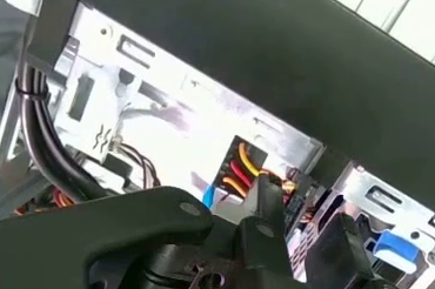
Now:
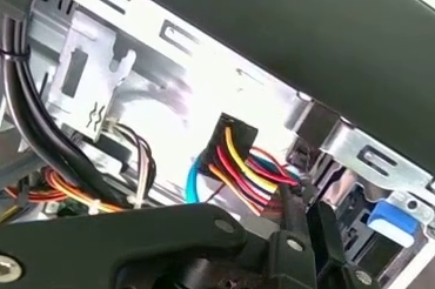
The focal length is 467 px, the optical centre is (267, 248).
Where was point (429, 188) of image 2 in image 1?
[431, 223]
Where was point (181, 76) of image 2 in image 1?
[183, 100]
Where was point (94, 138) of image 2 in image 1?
[101, 159]
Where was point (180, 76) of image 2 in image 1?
[181, 99]
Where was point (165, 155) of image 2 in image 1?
[166, 170]
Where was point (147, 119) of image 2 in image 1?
[148, 136]
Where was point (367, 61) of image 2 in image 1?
[376, 113]
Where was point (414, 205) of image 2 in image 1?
[416, 235]
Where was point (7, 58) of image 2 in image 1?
[26, 97]
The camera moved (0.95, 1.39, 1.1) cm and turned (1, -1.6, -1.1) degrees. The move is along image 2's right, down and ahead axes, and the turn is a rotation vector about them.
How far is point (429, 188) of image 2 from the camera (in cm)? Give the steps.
In image 1: (431, 223)
Lens distortion: small
Without the rotation = (431, 223) rotated by (-1, 1.6, 1.1) degrees = (446, 234)
Shift in y = 234 - 188 = 46 px
Pixels from centre = 234 - 248 = -14 px
Depth = (focal length * move down - pixels from centre * move ahead) / shift = (467 * 1.39 - (-14) * 1.1) / 46 = (649.13 - (-15.4)) / 46 = 664.53 / 46 = 14.4 cm
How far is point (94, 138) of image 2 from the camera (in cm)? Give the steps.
In image 1: (101, 159)
Lens distortion: small
Without the rotation = (101, 159) rotated by (-1, 1.6, 1.1) degrees = (118, 165)
Shift in y = 165 - 138 = 27 px
Pixels from centre = 165 - 248 = -83 px
Depth = (focal length * move down - pixels from centre * move ahead) / shift = (467 * 1.39 - (-83) * 1.1) / 27 = (649.13 - (-91.3)) / 27 = 740.43 / 27 = 27.4 cm
